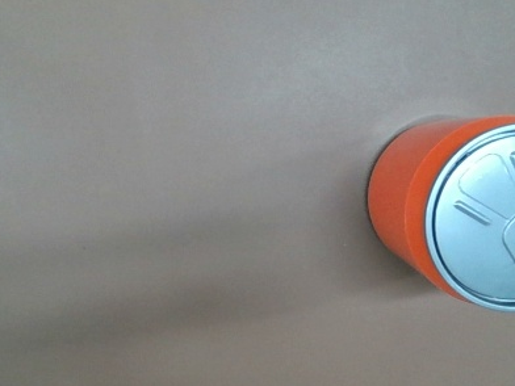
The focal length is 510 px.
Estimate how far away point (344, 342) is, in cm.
66.8
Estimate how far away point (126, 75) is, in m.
0.612
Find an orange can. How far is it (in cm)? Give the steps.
Location: (495, 204)
Opposite edges: (492, 117), (492, 307)
Size in the image = 307 - 117 = 190 px
Real size ≈ 16.6 cm
Distance from the camera = focal length × real size / size in the image = 510 × 16.6 / 190 = 44.6 cm
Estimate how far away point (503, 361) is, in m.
0.671
